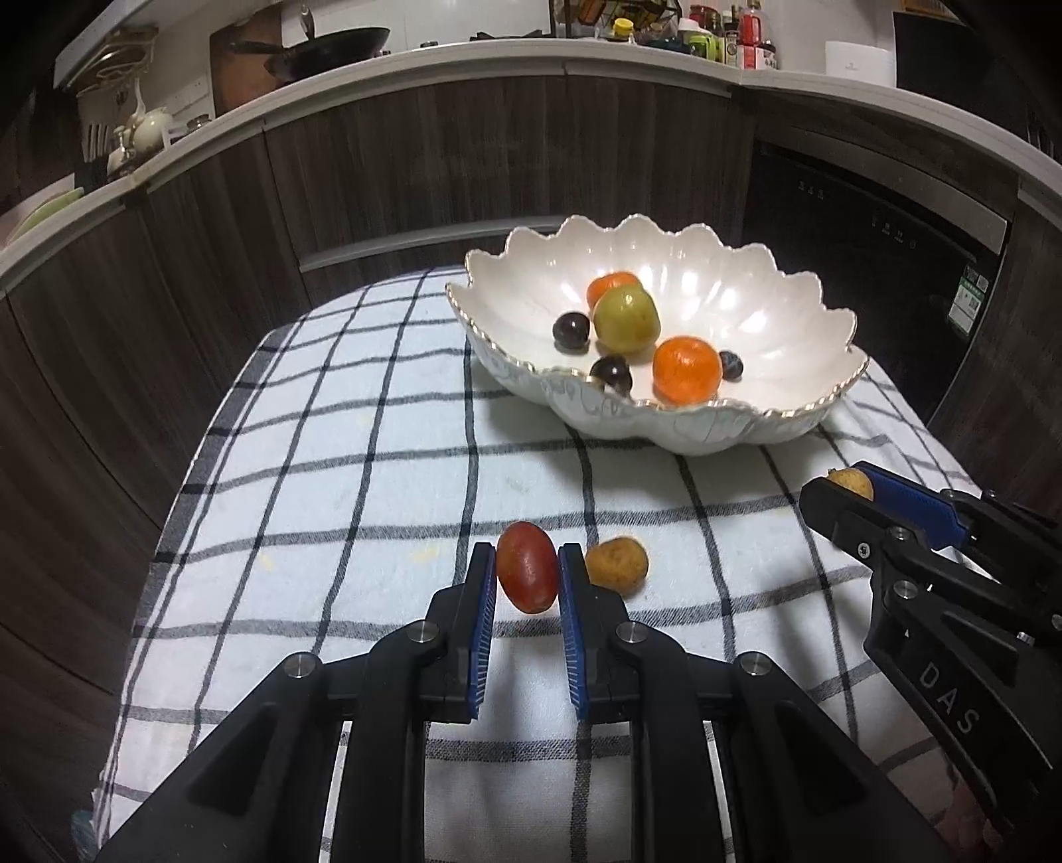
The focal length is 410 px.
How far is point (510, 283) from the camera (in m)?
0.305
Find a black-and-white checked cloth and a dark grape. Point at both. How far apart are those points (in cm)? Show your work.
Black-and-white checked cloth: at (363, 451), depth ≈ 23.7 cm
Dark grape: at (610, 370), depth ≈ 23.7 cm
Gap across the image ≈ 15.8 cm
Depth gap = 23.7 - 23.7 = 0.0 cm
Total distance = √(gap across the image² + depth gap²) = √(15.8² + 0.0²) = 15.8 cm
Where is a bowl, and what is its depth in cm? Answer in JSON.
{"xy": [724, 295], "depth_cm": 31.2}
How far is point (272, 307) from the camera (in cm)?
77.7
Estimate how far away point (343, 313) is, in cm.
36.6
